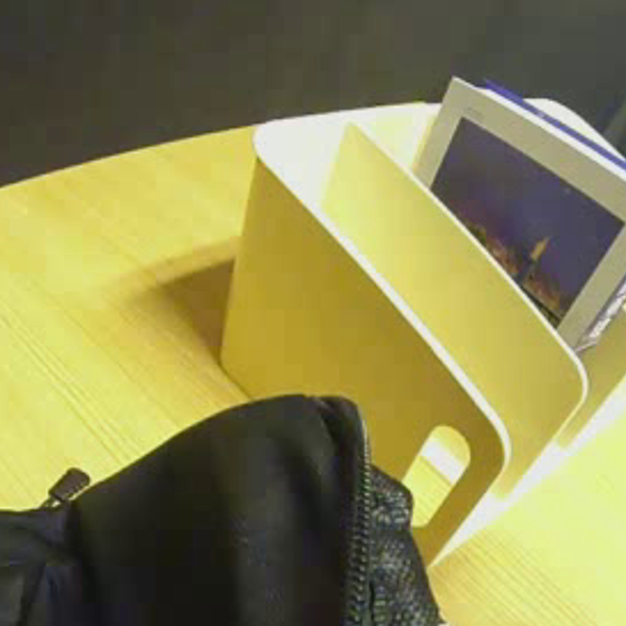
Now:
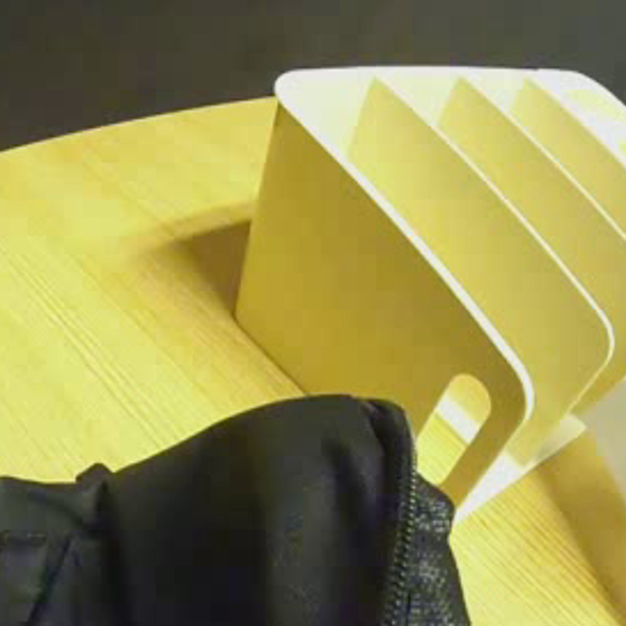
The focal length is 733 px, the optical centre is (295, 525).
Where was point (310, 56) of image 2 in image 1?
[284, 90]
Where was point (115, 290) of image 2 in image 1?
[102, 338]
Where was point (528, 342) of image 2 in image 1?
[504, 397]
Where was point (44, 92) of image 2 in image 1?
[21, 135]
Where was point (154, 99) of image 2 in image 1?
[130, 137]
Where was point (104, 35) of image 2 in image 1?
[79, 77]
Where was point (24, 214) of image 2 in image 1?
[7, 260]
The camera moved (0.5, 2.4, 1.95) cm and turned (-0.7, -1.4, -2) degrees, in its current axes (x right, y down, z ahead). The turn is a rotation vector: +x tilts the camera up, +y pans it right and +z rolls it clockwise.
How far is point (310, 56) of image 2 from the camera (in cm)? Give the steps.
Match in image 1: (284, 90)
Lens distortion: too large to triangulate
Depth by eye ≈ 61.6 cm
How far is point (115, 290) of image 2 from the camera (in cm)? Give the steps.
Match in image 1: (102, 338)
Lens distortion: too large to triangulate
Depth by eye ≈ 48.4 cm
